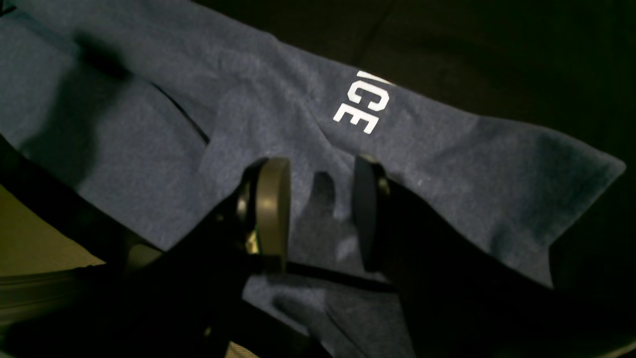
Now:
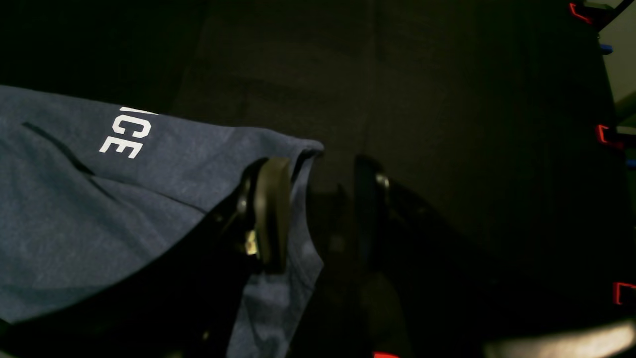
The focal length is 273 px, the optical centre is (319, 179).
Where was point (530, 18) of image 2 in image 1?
out of view
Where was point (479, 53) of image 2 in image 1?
out of view
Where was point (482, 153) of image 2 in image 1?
out of view
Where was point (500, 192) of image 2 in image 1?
out of view
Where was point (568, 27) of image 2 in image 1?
out of view
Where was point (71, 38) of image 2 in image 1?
out of view
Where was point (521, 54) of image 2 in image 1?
out of view
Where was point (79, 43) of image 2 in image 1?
out of view
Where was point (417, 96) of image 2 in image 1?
out of view
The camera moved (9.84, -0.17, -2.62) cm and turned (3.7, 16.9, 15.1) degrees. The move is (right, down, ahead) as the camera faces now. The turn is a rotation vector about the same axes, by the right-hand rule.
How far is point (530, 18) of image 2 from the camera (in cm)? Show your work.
Match in image 1: out of view, so can't triangulate
Depth ≈ 50.1 cm
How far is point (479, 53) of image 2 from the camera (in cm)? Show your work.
Match in image 1: out of view, so can't triangulate
Depth ≈ 43.7 cm
